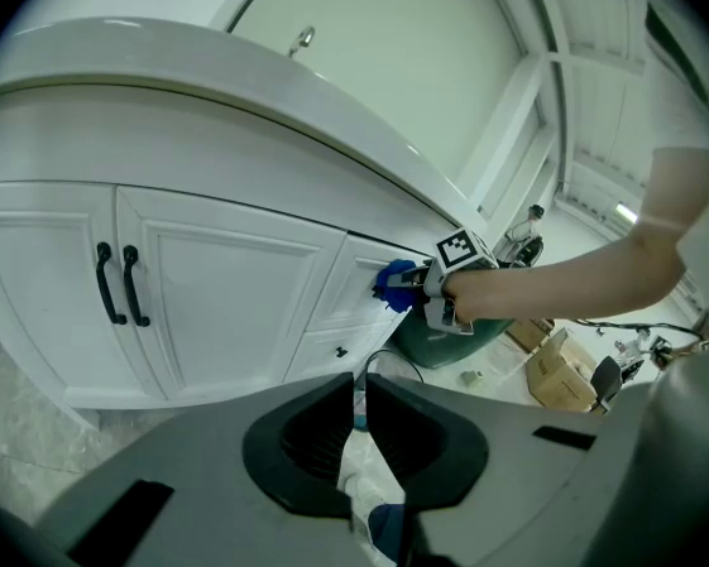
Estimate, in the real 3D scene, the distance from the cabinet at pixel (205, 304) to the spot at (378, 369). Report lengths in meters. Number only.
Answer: 0.633
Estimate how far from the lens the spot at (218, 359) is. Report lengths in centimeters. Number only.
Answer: 29.7
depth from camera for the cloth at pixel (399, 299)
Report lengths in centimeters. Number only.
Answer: 36.3
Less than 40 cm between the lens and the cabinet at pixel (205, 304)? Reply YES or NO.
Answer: YES.
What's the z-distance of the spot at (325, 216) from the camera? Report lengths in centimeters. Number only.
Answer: 24.1
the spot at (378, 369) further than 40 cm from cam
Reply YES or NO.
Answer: YES.
